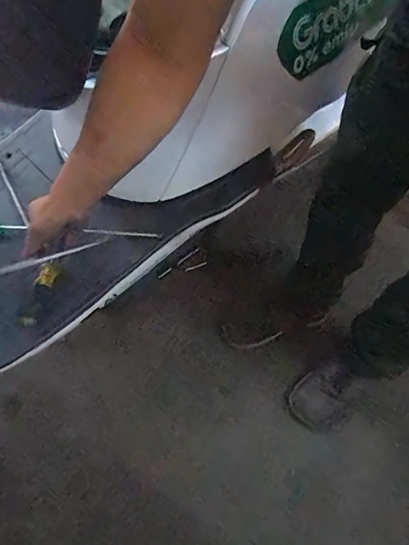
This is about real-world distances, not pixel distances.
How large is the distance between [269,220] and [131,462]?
0.646 metres

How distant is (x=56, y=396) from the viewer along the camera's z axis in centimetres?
83.6

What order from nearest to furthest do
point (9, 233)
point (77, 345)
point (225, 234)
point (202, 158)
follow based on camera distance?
1. point (202, 158)
2. point (9, 233)
3. point (77, 345)
4. point (225, 234)

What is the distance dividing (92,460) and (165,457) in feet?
0.521

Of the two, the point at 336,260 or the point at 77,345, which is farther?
the point at 77,345

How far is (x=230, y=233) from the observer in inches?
37.64

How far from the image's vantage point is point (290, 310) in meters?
0.935

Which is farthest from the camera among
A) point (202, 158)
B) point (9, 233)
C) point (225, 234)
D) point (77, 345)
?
point (225, 234)

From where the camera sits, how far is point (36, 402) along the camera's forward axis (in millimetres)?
816

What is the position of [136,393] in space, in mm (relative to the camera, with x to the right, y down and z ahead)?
(-159, 281, 891)

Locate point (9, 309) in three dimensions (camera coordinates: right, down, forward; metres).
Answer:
(-0.326, 0.061, 0.640)

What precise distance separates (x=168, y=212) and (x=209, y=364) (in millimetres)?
431

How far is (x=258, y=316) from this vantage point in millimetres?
945

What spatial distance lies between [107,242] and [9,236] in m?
0.200

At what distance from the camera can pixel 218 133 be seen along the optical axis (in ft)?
1.927

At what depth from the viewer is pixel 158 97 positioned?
383 mm

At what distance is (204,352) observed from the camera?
0.929 m

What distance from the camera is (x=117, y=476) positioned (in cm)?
82.9

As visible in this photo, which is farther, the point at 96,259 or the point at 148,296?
the point at 148,296

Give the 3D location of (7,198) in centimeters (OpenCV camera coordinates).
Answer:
(-37.1, -14.0, 71.8)

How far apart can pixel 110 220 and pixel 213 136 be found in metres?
0.211

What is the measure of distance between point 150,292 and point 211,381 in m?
0.259

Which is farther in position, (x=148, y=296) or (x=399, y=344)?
(x=148, y=296)
